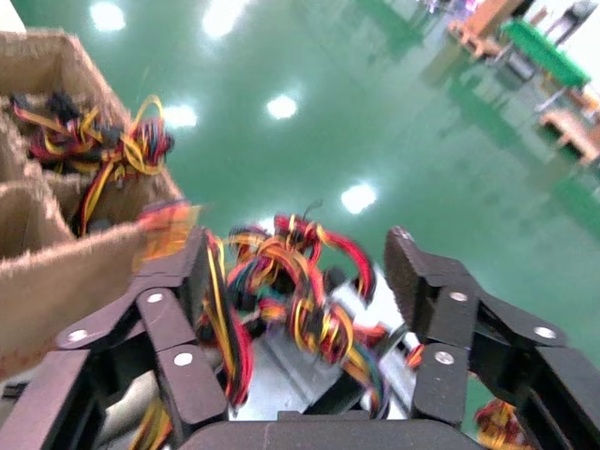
Out of pixel (598, 192) and pixel (277, 163), closest to the camera is pixel (277, 163).
From where the picture was taken, pixel (528, 247) is about 9.1 ft away.
Between pixel (203, 88) and pixel (393, 67), the greater distance from the camera belongs to pixel (393, 67).
The distance separating pixel (203, 88) and pixel (528, 247) is roughly 7.4 ft.
Weighing pixel (98, 169) against pixel (502, 57) for camera distance, the nearer is pixel (98, 169).
distance from pixel (277, 163) to pixel (393, 67) is roughly 6.9 ft
